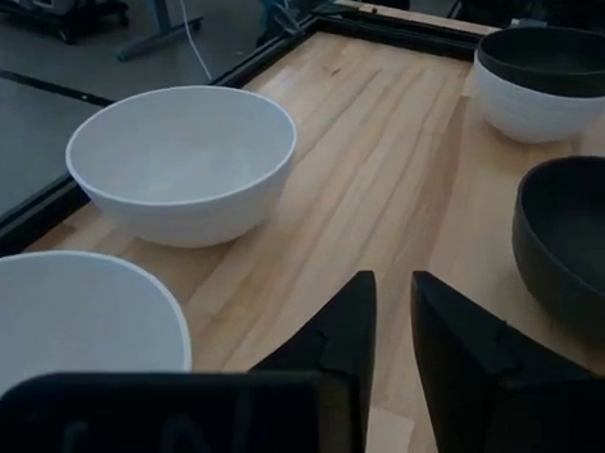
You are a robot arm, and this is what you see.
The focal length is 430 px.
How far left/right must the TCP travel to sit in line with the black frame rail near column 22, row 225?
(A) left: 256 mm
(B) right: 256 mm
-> (A)
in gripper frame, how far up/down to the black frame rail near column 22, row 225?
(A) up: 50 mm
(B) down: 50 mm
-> (B)
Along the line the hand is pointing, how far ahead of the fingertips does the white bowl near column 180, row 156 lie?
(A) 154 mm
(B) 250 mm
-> (B)
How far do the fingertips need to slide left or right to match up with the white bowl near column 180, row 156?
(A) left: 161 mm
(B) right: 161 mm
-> (A)
